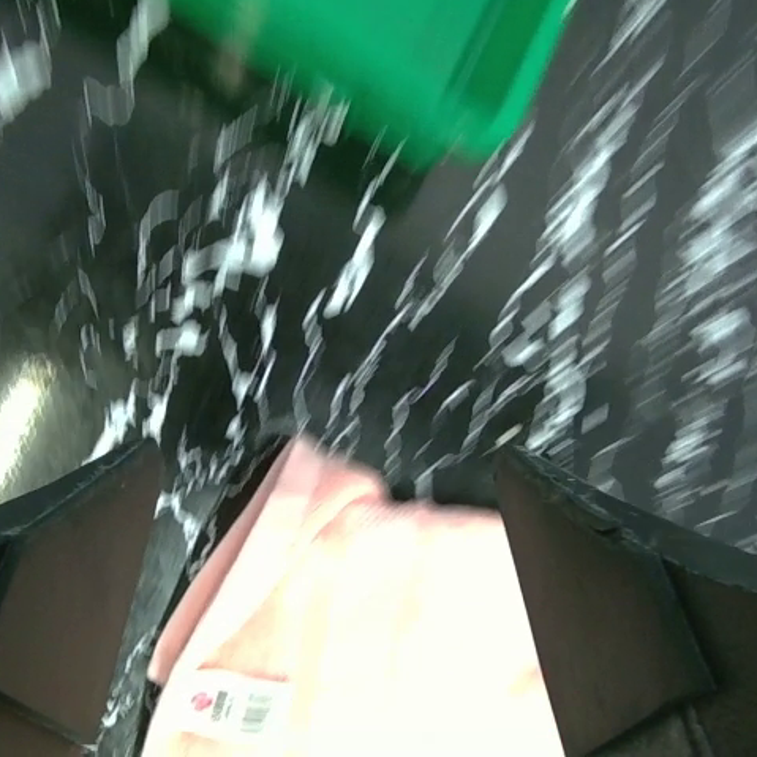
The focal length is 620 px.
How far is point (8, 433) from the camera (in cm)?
26.7
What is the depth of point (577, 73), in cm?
36.0
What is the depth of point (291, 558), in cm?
27.7
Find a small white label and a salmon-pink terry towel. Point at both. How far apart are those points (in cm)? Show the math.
Small white label: at (226, 705), depth ≈ 29.1 cm
Salmon-pink terry towel: at (353, 623), depth ≈ 31.0 cm
Difference across the image ≈ 6.9 cm
Depth difference = 31.0 - 29.1 = 1.9 cm
Straight-line distance = √(difference across the image² + depth difference²) = √(6.9² + 1.9²) = 7.2 cm
